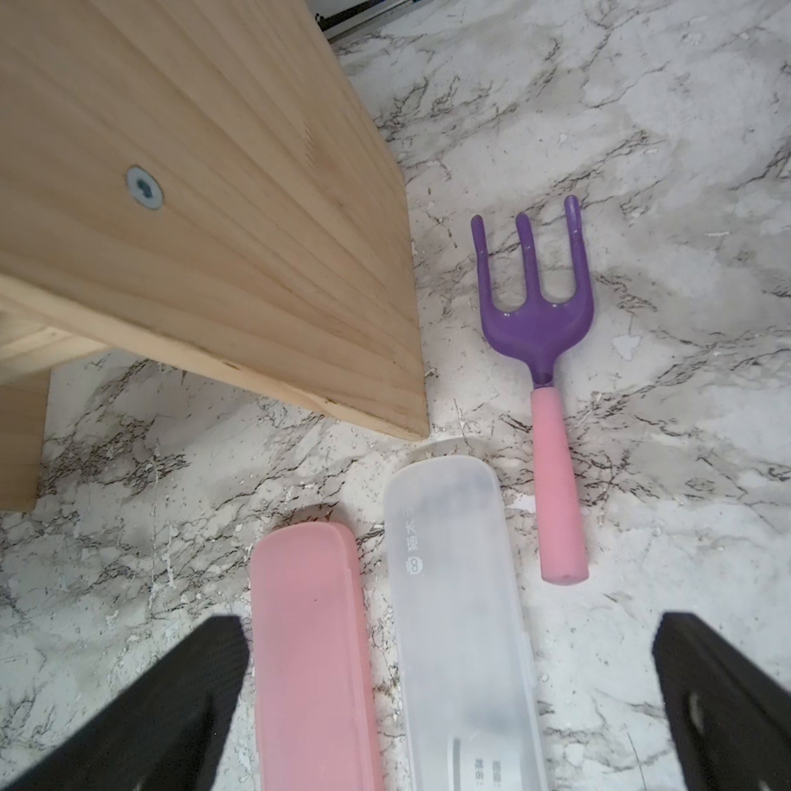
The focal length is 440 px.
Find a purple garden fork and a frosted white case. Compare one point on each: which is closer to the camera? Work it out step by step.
Purple garden fork: at (536, 331), depth ~ 27.8 cm
Frosted white case: at (466, 663), depth ~ 25.3 cm
Comparison: 25.3 < 27.8
Closer: frosted white case
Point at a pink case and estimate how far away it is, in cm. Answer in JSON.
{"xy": [312, 671], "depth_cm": 27.6}
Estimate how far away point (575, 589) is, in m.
0.251
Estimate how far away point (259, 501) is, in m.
0.331
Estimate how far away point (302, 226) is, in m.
0.186
